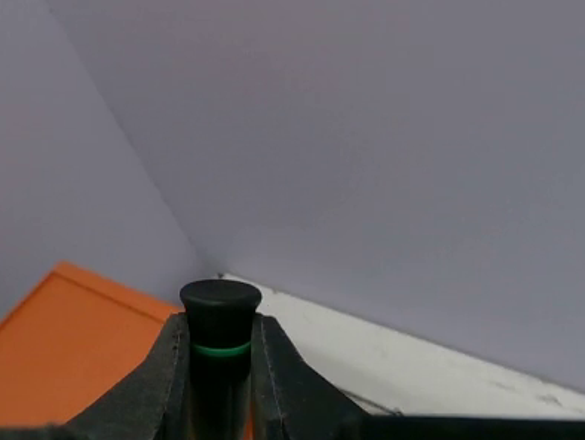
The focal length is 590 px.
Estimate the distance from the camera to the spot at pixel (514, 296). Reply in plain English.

Depth: 19.0 inches.

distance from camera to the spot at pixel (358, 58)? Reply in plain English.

I'd say 15.9 inches.

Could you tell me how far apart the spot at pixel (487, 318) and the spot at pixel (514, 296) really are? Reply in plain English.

It comes to 1.9 inches.

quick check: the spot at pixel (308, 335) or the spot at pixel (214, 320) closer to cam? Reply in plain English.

The spot at pixel (214, 320) is closer.

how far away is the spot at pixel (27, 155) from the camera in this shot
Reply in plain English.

Maybe 23.5 inches.

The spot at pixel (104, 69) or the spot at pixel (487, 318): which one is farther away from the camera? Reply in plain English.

The spot at pixel (104, 69) is the farther one.

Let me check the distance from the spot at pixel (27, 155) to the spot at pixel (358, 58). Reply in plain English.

Straight line: 15.0 inches.

